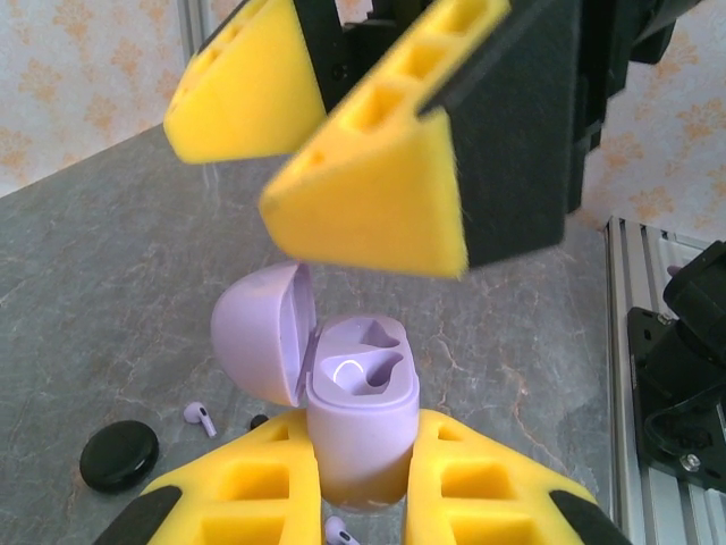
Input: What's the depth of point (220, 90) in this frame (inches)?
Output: The camera is 5.6 inches from point (220, 90).
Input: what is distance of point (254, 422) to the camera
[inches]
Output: 13.5 inches.
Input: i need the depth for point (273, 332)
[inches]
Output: Roughly 2.8 inches.
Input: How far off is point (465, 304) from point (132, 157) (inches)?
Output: 20.0 inches or so.
